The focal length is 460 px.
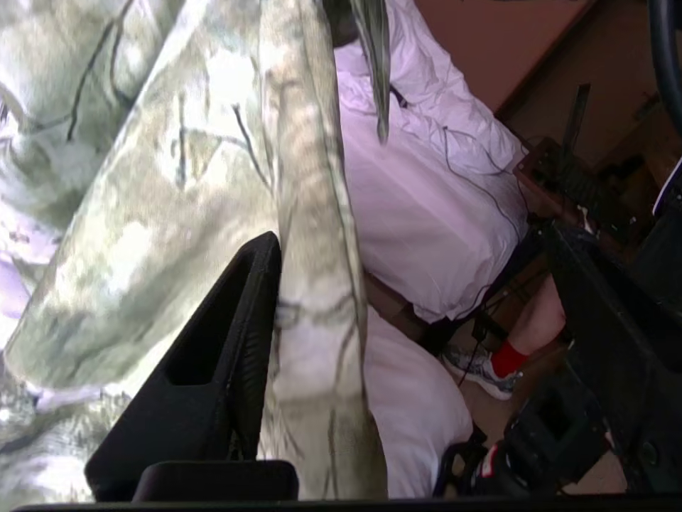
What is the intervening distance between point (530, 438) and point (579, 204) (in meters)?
0.783

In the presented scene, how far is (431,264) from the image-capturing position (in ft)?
4.068

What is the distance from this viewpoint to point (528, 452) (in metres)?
0.445

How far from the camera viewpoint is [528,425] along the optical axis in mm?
445

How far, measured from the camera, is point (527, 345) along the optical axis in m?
1.456

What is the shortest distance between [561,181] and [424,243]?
0.375 metres

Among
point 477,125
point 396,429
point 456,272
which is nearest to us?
point 396,429

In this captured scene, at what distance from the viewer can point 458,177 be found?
1.292m

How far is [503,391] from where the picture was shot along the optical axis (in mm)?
1577

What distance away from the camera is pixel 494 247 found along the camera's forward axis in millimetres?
1220

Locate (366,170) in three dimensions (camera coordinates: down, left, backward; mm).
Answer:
(-229, -69, -1232)

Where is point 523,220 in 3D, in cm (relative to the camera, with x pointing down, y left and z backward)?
(-11.1, -57.3, -140.7)

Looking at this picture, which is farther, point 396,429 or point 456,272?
point 456,272

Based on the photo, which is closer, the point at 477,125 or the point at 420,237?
the point at 420,237

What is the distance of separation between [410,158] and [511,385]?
0.887 m

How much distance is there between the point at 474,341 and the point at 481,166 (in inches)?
29.87

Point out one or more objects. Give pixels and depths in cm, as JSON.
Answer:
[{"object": "red sock", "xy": [507, 355], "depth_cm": 151.8}]

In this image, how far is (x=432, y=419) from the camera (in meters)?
0.623
